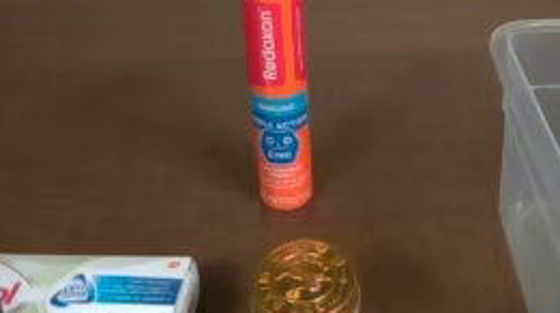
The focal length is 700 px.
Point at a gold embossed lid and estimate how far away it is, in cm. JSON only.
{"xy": [307, 296], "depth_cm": 24.5}
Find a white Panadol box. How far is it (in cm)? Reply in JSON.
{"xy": [97, 309], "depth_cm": 26.6}
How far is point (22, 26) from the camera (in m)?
0.540
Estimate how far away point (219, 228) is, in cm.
34.5
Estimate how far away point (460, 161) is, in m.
0.388
